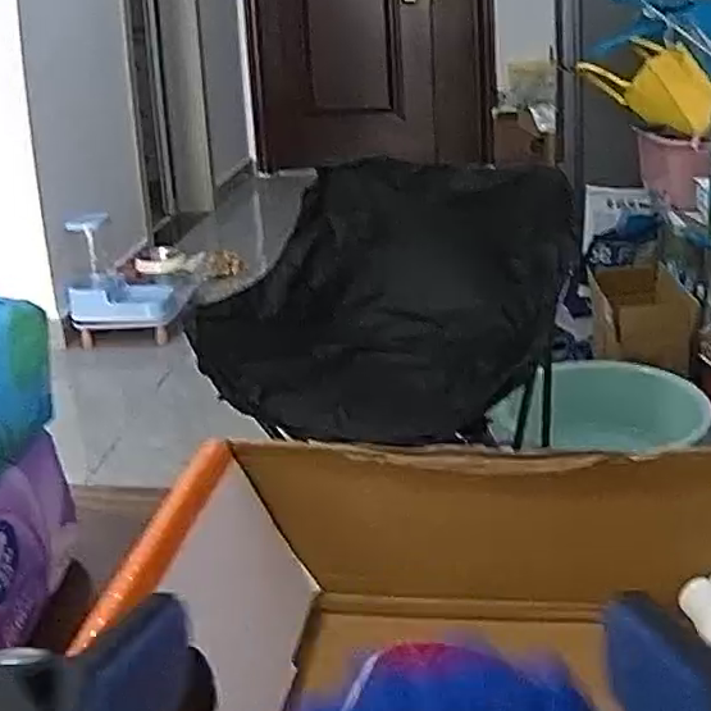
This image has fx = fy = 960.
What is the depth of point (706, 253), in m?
2.066
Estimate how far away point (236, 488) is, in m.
0.316
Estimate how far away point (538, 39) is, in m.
4.241
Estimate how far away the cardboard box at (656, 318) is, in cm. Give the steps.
Actual size ≈ 22.6 cm
Edges: (595, 318), (696, 318)
Apparent size = 696 - 595 = 101 px
Depth = focal length · actual size / apparent size = 960 · 22.6 / 101 = 214.8 cm
